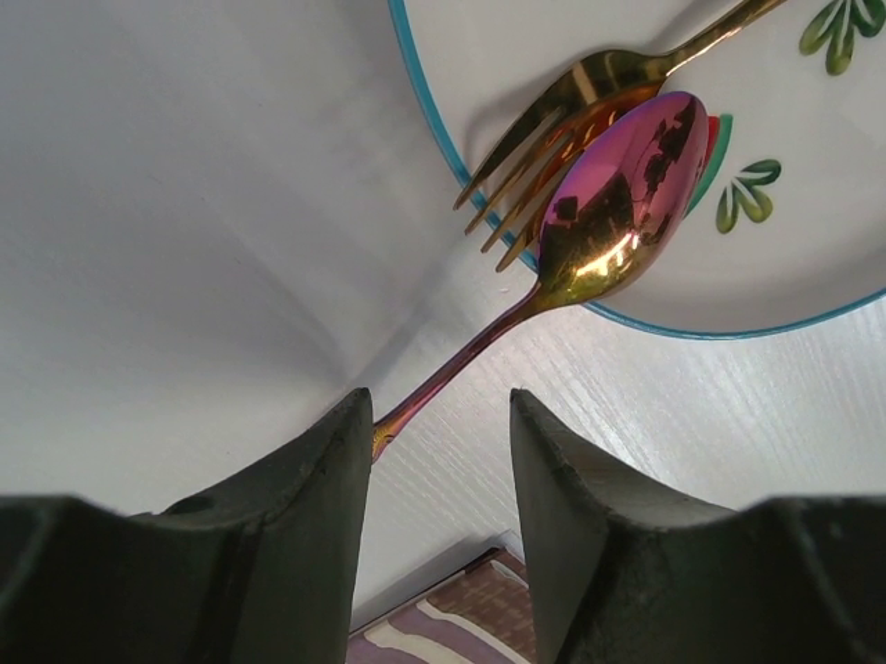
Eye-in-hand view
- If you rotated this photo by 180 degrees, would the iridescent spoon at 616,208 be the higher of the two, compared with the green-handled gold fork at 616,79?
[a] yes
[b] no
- a
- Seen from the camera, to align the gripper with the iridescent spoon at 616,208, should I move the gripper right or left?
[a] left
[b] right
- b
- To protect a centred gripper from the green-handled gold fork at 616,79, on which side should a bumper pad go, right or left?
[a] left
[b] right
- b
